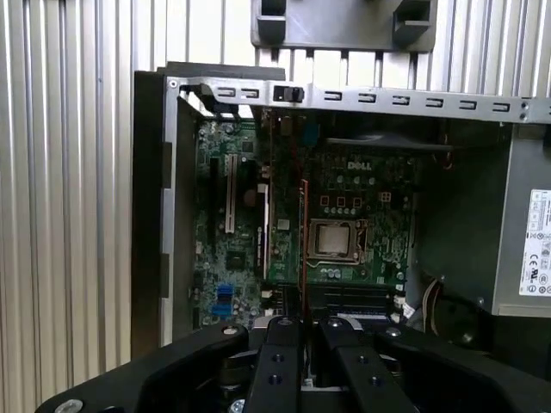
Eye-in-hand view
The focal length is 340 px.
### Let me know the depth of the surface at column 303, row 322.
approximately 12.7 cm

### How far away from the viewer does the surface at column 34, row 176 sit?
approximately 39.4 cm

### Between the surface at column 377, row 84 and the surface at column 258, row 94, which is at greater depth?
the surface at column 377, row 84

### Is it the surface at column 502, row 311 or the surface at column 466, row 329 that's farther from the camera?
the surface at column 466, row 329

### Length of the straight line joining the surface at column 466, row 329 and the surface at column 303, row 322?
approximately 37.4 cm

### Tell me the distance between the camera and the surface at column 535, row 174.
approximately 24.0 cm

